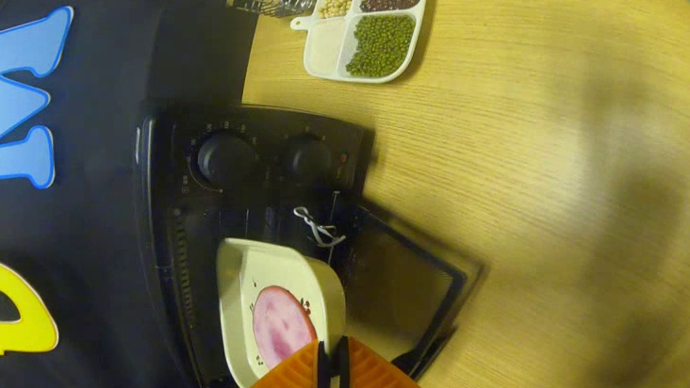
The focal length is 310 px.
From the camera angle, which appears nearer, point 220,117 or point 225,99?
point 220,117

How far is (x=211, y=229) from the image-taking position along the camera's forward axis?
20.5 cm

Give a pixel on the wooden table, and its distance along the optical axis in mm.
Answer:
[570, 184], 151 mm

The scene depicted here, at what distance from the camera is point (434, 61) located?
0.218 m

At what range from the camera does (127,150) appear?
399 mm

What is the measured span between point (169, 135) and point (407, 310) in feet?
0.730

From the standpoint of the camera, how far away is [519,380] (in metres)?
0.168

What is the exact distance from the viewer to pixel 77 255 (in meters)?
0.379

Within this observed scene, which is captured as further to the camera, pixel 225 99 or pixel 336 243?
pixel 225 99

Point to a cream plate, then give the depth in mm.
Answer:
(238, 287), 221 mm

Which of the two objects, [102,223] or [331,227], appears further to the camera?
[102,223]

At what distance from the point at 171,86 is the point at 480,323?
1.789 ft

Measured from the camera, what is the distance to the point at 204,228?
0.655 ft

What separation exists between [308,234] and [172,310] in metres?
0.140

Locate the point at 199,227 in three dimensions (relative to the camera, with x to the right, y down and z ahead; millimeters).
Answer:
(-104, 26, 197)

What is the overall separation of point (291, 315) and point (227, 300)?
0.095m

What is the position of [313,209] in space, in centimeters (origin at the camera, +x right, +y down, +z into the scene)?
(-2.7, 1.5, 26.1)

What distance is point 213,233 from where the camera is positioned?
208 millimetres

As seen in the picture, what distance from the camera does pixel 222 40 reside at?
16.83 inches

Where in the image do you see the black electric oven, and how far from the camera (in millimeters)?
(250, 174), 202 millimeters
